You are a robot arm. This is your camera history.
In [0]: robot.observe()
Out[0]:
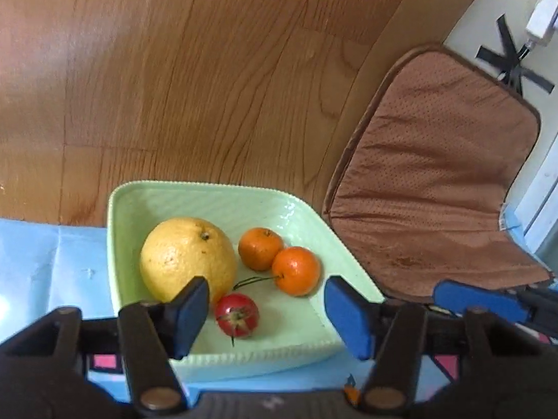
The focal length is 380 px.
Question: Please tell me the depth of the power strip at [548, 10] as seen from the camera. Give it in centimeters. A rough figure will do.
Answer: around 35 cm

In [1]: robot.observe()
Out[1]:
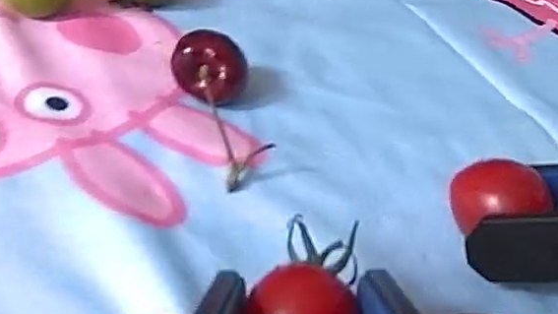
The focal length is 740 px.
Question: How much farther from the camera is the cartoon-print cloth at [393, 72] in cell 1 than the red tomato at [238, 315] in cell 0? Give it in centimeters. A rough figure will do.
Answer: 5 cm

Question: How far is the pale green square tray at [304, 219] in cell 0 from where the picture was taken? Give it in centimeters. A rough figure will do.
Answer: around 33 cm

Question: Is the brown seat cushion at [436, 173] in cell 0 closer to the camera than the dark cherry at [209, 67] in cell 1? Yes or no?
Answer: no

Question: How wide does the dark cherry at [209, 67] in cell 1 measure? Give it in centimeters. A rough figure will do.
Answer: around 3 cm

